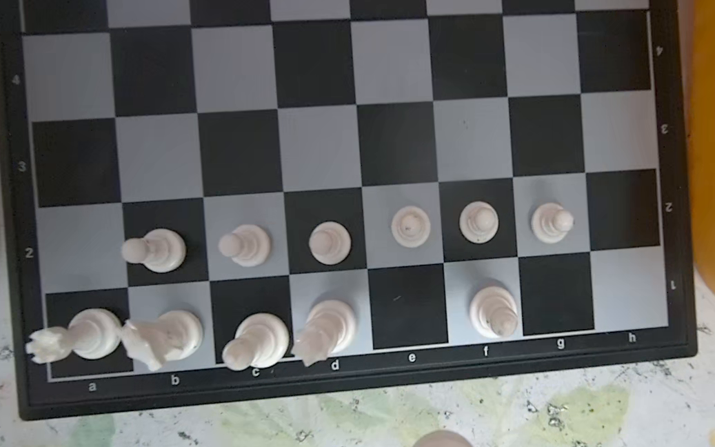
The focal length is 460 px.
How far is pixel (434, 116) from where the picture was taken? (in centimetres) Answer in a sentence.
Looking through the camera, pixel (434, 116) is about 19.5 centimetres away.
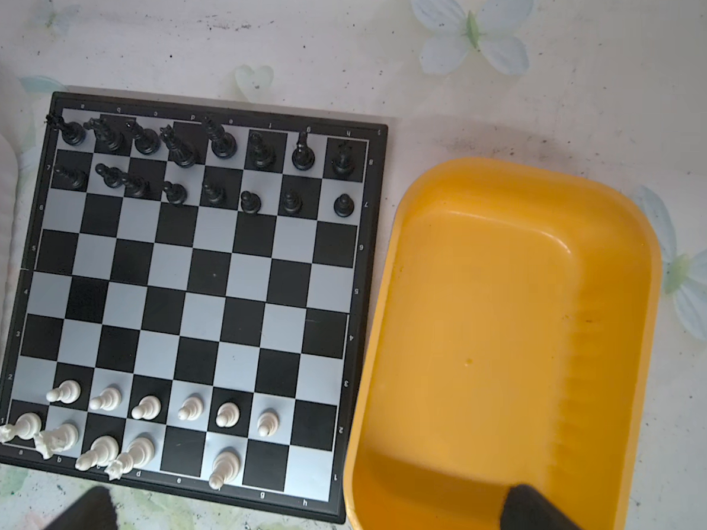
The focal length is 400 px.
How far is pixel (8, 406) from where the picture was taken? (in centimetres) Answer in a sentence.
Looking through the camera, pixel (8, 406) is about 28.0 centimetres away.
